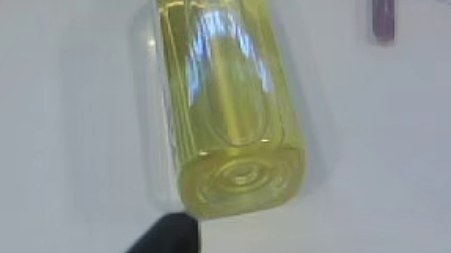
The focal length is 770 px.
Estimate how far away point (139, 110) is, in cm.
42.8
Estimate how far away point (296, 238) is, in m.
0.386
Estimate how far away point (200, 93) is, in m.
0.371
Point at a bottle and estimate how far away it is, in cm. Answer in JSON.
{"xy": [234, 129], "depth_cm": 36.2}
